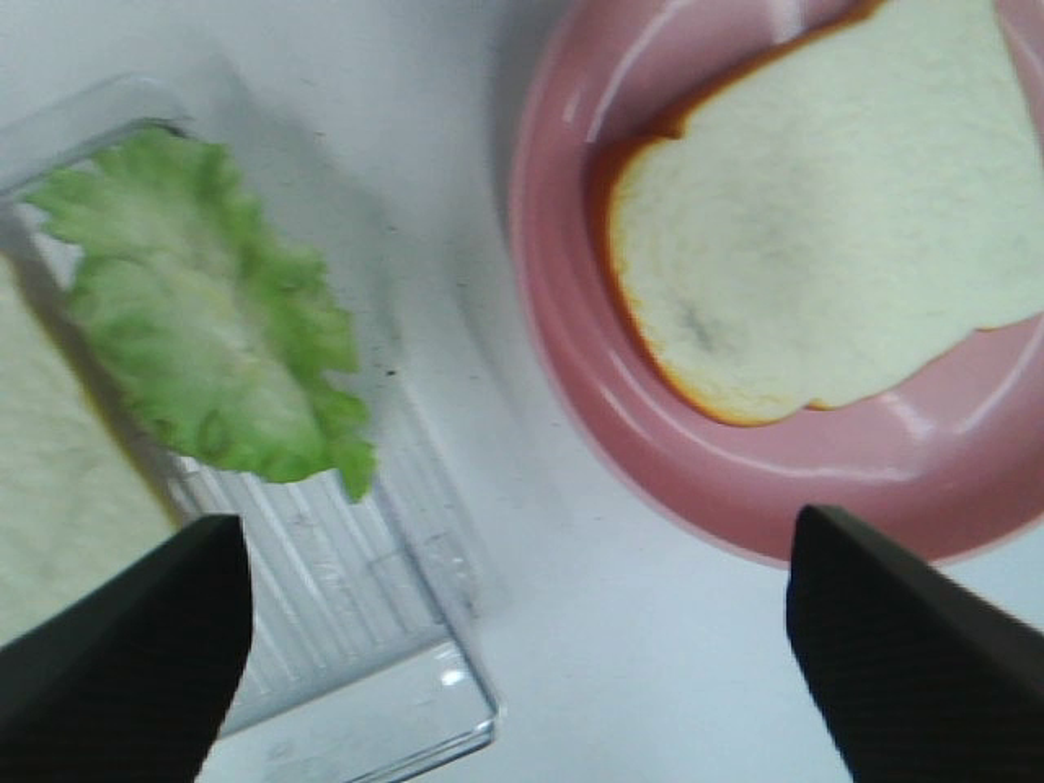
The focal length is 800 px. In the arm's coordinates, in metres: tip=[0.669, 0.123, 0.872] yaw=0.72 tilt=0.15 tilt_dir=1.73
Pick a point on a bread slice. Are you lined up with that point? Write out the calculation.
Bread slice: at (832, 245)
Spot straight below the gripper: (475, 353)
Error right in the image ≈ 0.102 m
Error up in the image ≈ 0.038 m
Image right, in the arm's axes = (cos(yaw), sin(yaw)) = (cos(0.72), sin(0.72)) = (0.752, 0.659)
Image up, in the arm's axes = (-sin(yaw), cos(yaw)) = (-0.659, 0.752)
Move = error right × image right + error up × image up = 0.102 × (0.752, 0.659) + 0.038 × (-0.659, 0.752) = (0.052, 0.096) m
New position = tip + move = (0.669, 0.123) + (0.052, 0.096) = (0.721, 0.219) m
Length of the move = √(0.052² + 0.096²) = 0.109 m
Lined up (within 0.02 m)? 0.109 ≥ 0.02, so no
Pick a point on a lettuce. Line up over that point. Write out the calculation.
Lettuce: at (204, 335)
Spot straight below the gripper: (475, 353)
Error right in the image ≈ -0.080 m
Error up in the image ≈ 0.009 m
Image right, in the arm's axes = (cos(yaw), sin(yaw)) = (cos(0.72), sin(0.72)) = (0.752, 0.659)
Image up, in the arm's axes = (-sin(yaw), cos(yaw)) = (-0.659, 0.752)
Move = error right × image right + error up × image up = -0.080 × (0.752, 0.659) + 0.009 × (-0.659, 0.752) = (-0.066, -0.046) m
New position = tip + move = (0.669, 0.123) + (-0.066, -0.046) = (0.603, 0.077) m
Length of the move = √((-0.066)² + (-0.046)²) = 0.080 m
Lined up before the move (within 0.02 m)? 0.080 ≥ 0.02, so no
